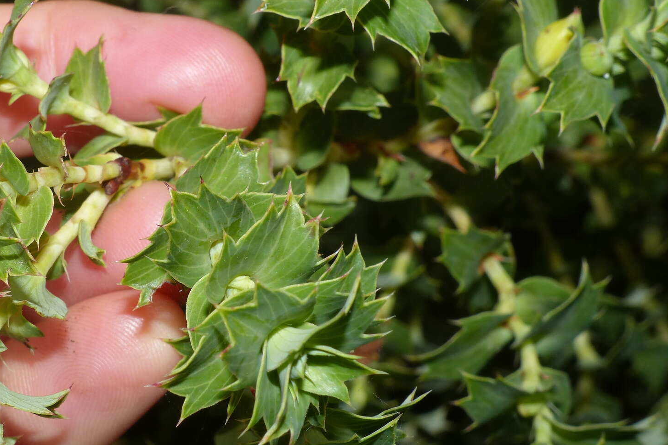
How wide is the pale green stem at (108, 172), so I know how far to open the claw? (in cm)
0.3 centimeters
